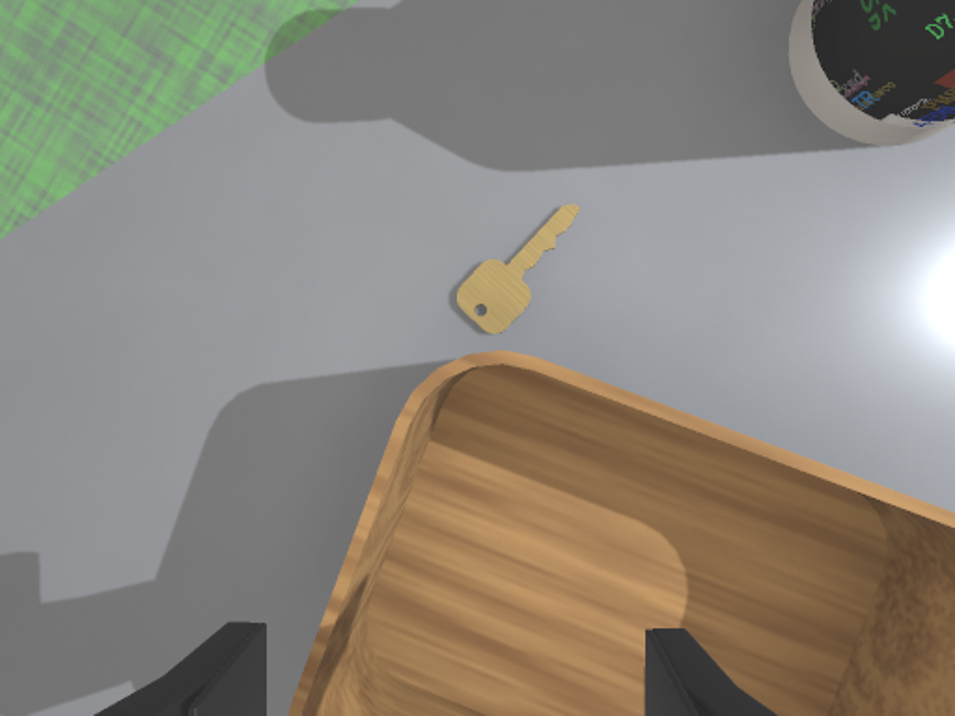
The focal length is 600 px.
From the jaws, how far left or right is the bin at pixel (618, 550)?
right by 4.6 centimeters

how much to move the arm left or right and up or down so it lines up with the key at pixel (506, 280)
right by 1.0 centimeters; up by 7.8 centimeters

In gripper-forward terms, how far away is the key at pixel (506, 280) from the tips?
9.4 centimeters

Horizontal alignment with the spot at (571, 564) requires moving which way, left or right?
right

The gripper tips — how far from the spot at (840, 53)?
18.6 centimeters

How close are the fingertips to the spot at (450, 459), distance-wise?
9.5 centimeters

